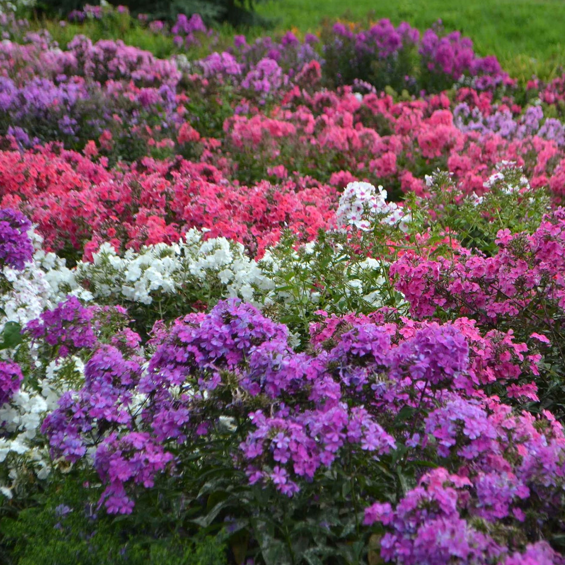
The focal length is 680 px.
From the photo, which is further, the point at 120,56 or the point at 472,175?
the point at 120,56

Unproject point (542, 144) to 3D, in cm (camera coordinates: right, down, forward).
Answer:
(236, -126, 618)

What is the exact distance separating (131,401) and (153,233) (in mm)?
2028

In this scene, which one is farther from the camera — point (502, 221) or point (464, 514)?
point (502, 221)

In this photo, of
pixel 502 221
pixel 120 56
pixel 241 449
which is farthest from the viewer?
pixel 120 56

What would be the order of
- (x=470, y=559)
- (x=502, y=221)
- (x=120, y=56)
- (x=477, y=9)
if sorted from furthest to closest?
(x=477, y=9) → (x=120, y=56) → (x=502, y=221) → (x=470, y=559)

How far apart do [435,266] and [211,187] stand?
2244 millimetres

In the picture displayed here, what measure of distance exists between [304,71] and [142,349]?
650 cm

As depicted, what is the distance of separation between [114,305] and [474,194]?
8.00ft

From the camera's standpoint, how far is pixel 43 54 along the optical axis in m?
9.10

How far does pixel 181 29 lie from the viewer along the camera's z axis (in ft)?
40.0

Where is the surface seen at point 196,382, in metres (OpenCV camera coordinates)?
(-0.32, 0.37, 2.51)

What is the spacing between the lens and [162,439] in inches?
87.0

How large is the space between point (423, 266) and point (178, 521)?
1470 mm

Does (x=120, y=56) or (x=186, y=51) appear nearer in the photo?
(x=120, y=56)

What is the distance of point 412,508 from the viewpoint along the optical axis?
5.97ft

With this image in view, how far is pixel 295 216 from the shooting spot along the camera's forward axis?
14.5 ft

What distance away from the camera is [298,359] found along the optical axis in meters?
2.20

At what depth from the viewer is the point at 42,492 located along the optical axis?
280 centimetres

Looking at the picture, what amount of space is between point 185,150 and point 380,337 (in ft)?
16.2

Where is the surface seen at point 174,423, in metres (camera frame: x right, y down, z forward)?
(-0.35, 0.46, 2.20)

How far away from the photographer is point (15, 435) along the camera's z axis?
2.97 m

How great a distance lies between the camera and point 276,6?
1853cm
